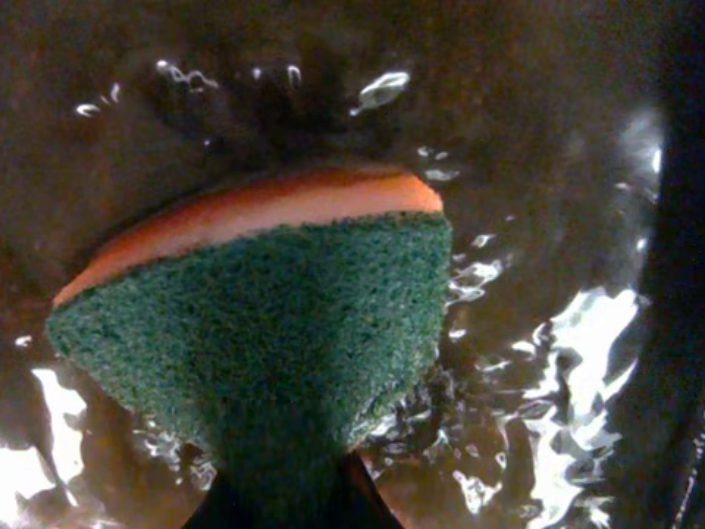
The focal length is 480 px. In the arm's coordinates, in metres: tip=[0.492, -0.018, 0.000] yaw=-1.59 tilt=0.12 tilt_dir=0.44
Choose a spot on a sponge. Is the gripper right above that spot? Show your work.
Sponge: pixel (269, 338)
Spot straight below the gripper: (295, 412)
Gap right in the image ~ -0.003 m
Gap up in the image ~ 0.028 m
Image right, in the arm's axes = (cos(yaw), sin(yaw)) = (cos(-1.59), sin(-1.59)) = (-0.019, -1.000)
Image up, in the arm's axes = (-sin(yaw), cos(yaw)) = (1.000, -0.019)
Move = gap right * image right + gap up * image up = -0.003 * (-0.019, -1.000) + 0.028 * (1.000, -0.019) = (0.028, 0.002) m
New position = tip + move = (0.492, -0.018) + (0.028, 0.002) = (0.520, -0.016) m
Distance to move = sqrt(0.028**2 + 0.002**2) = 0.028 m
Lined up (within 0.02 m)? 0.028 >= 0.02, so no
